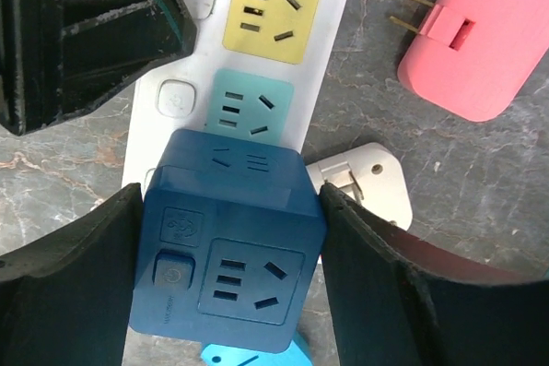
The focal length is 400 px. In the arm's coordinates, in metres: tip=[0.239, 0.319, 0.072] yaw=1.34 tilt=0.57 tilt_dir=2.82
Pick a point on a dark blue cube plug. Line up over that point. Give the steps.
Dark blue cube plug: at (233, 238)
Spot straight below the gripper: (230, 190)
Offset right in the image ≈ -0.001 m
Offset up in the image ≈ -0.004 m
Image right, in the arm's axes = (cos(yaw), sin(yaw)) = (cos(1.34), sin(1.34)) = (0.229, 0.973)
Image up, in the arm's axes = (-sin(yaw), cos(yaw)) = (-0.973, 0.229)
Move = offset right × image right + offset up × image up = -0.001 × (0.229, 0.973) + (-0.004) × (-0.973, 0.229) = (0.004, -0.002) m
Goal = tip + move = (0.239, 0.319) + (0.004, -0.002) = (0.243, 0.317) m
Distance to move = √(0.004² + (-0.002)²) = 0.004 m
Lined up before moving (within 0.02 m)? 0.004 < 0.02, so yes
